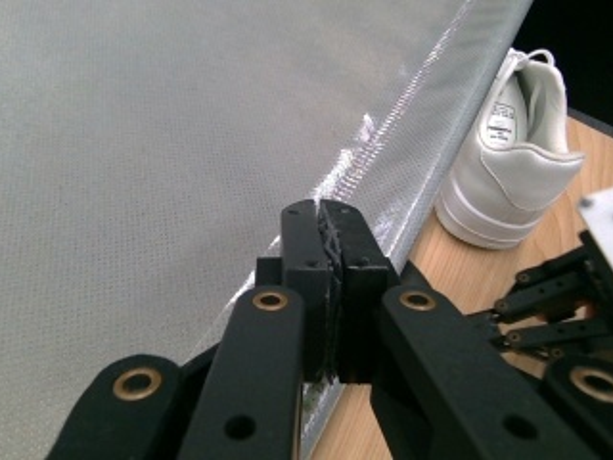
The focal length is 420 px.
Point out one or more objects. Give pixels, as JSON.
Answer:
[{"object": "mesh top shelf", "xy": [108, 144]}]

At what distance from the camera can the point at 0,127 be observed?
0.121 m

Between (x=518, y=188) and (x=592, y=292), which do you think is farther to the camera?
(x=518, y=188)

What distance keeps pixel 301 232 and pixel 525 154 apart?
10.18 inches

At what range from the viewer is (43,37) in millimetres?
141

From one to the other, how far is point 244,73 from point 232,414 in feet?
0.424

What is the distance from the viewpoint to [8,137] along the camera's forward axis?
120 millimetres

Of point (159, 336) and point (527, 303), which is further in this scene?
point (527, 303)

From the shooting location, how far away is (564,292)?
25.1 cm

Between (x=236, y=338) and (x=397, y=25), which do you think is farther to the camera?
(x=397, y=25)

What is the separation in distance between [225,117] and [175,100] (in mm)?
18

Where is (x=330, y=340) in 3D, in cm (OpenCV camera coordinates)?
(0.5, 2.2, 8.4)

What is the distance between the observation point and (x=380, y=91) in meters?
0.158

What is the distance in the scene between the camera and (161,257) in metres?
0.111

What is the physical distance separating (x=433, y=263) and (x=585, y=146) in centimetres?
25.4

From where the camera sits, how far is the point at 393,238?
4.07 inches

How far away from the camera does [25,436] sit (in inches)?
3.24

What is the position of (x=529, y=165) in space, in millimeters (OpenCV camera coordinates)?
(153, -44, 298)
